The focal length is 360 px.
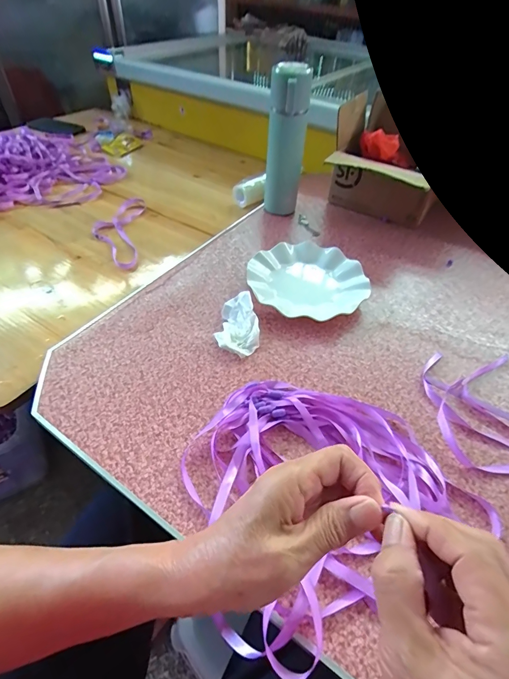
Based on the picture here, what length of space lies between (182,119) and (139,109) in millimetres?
145

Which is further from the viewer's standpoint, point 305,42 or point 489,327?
point 305,42

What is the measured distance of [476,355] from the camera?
0.486 m

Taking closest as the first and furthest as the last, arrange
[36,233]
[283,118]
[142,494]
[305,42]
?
[142,494] < [283,118] < [36,233] < [305,42]

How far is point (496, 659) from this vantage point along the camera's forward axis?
0.147m

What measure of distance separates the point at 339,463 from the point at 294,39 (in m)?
1.490

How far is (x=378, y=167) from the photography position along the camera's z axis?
0.622 metres

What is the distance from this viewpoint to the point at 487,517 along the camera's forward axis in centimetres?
34.9

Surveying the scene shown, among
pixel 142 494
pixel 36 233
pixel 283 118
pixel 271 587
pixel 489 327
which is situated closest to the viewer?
pixel 271 587

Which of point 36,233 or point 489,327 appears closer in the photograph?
point 489,327

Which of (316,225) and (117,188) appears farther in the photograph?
(117,188)

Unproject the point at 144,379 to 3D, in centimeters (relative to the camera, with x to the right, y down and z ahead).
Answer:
(-13.7, 4.9, 44.4)

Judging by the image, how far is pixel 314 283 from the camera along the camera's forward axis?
0.565 meters

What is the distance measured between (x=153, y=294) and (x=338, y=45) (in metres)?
1.812

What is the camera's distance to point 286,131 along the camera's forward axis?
0.609 meters

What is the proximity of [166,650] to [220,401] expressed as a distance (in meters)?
0.787

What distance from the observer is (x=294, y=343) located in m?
0.492

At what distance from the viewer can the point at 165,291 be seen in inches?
21.60

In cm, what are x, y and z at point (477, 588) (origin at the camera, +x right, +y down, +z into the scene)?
(10.1, 11.3, 16.1)

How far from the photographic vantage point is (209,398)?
1.400ft

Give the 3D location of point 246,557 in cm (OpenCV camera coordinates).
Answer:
(-0.5, 12.0, 19.6)

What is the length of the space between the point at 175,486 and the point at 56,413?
0.168 metres

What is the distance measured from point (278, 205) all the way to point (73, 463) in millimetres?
1007
